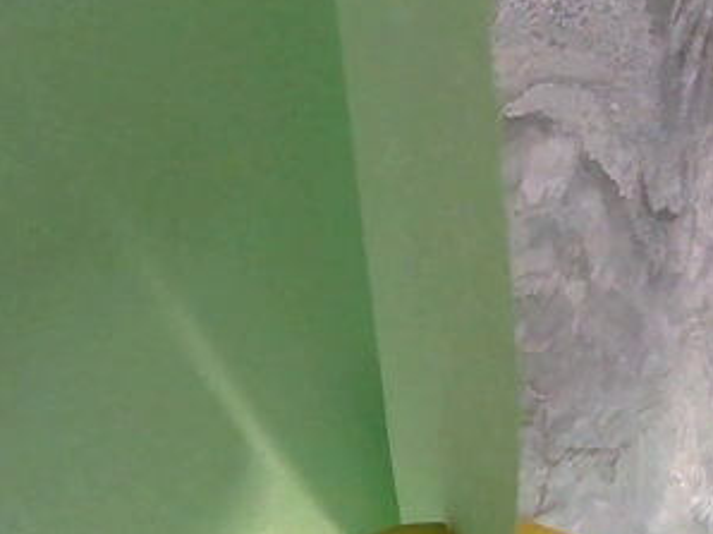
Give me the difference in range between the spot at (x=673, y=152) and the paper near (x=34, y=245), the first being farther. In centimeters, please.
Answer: 15.1
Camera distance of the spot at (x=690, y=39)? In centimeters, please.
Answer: 24.5
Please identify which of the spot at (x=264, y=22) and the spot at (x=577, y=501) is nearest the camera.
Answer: spot at (x=264, y=22)
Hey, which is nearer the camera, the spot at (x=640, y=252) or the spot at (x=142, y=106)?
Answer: spot at (x=142, y=106)
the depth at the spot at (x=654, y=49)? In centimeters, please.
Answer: 22.8
